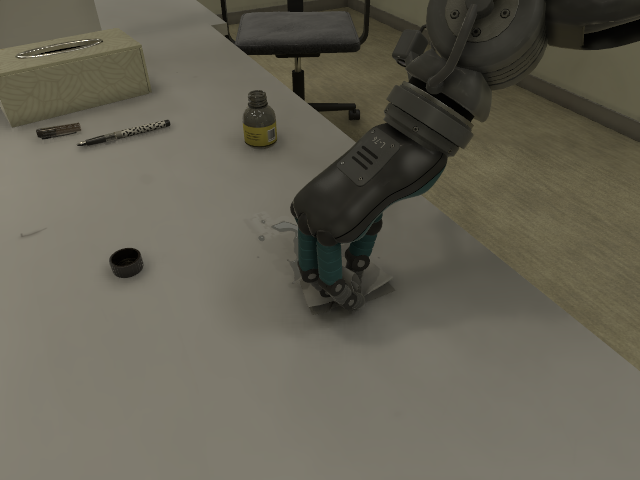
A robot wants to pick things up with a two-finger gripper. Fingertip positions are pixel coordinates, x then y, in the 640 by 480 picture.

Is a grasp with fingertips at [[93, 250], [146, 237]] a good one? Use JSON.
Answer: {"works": false, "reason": "misses"}

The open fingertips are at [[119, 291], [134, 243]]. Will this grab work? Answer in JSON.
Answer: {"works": true}

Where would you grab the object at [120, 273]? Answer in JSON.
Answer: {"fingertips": [[99, 274], [155, 258]]}

